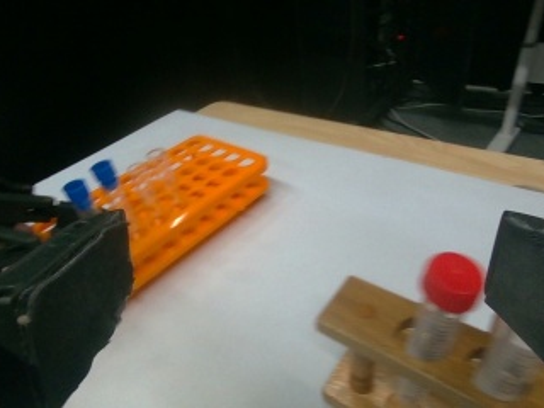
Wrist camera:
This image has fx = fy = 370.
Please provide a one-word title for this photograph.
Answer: Tubes
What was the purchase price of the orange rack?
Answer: The photo cannot show this.
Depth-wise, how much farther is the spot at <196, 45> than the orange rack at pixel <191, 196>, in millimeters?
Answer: 1152
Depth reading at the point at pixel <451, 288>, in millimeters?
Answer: 129
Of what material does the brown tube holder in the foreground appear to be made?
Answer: It appears to be wood.
